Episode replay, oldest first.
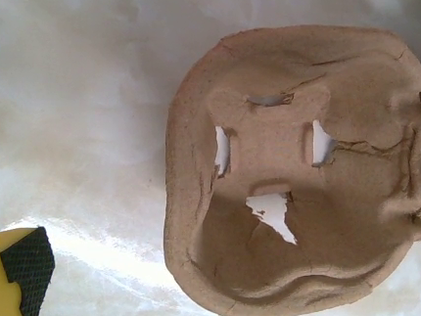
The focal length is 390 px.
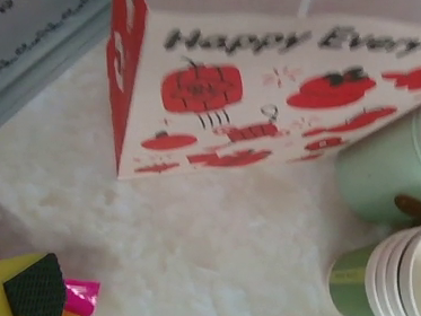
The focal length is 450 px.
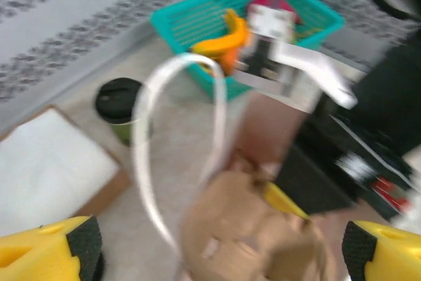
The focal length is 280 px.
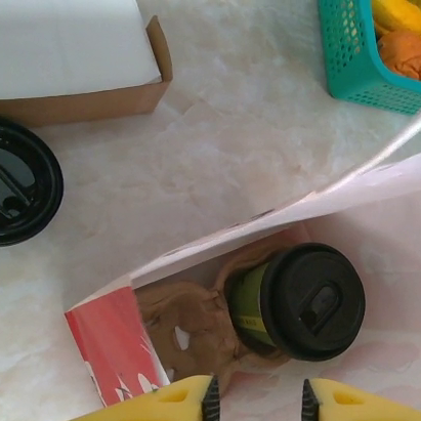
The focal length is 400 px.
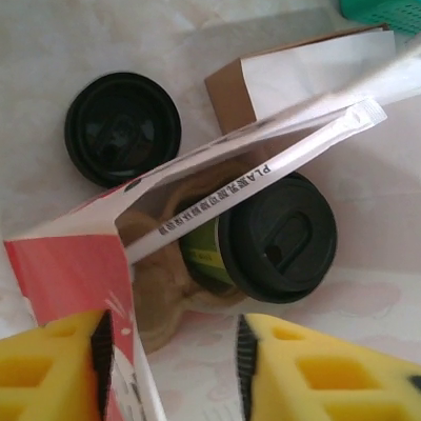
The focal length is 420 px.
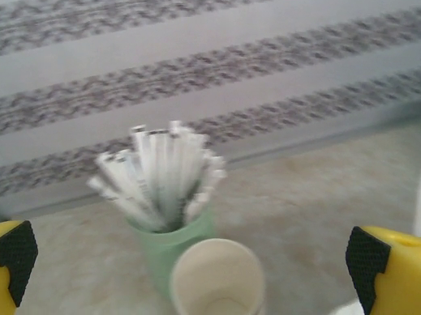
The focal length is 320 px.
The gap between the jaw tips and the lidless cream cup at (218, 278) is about 30.7 cm.
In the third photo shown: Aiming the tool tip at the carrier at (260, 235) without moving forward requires 3.0 cm to the right and 9.7 cm down.
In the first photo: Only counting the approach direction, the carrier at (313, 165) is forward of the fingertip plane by 8.4 cm.
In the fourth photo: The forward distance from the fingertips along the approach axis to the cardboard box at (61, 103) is 24.7 cm.
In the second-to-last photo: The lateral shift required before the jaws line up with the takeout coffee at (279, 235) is 6.5 cm to the right.
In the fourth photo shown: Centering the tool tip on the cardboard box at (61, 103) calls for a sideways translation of 15.0 cm to the left.
